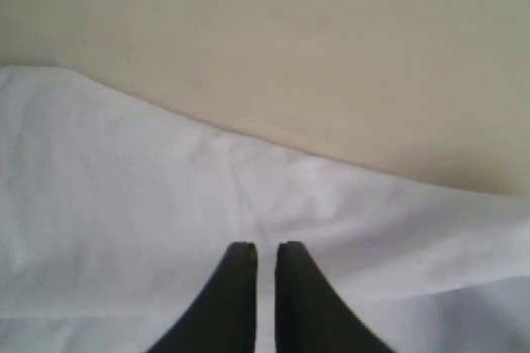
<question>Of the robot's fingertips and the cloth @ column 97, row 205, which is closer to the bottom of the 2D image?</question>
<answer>The robot's fingertips.</answer>
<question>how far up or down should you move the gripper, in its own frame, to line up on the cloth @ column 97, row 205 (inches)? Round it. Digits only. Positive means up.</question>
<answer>-2</answer>
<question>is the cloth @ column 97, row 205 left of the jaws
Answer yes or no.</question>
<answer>Yes.</answer>
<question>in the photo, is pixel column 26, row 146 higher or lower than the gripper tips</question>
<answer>Higher.</answer>
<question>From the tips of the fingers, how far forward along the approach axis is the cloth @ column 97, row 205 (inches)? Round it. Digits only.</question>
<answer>6</answer>
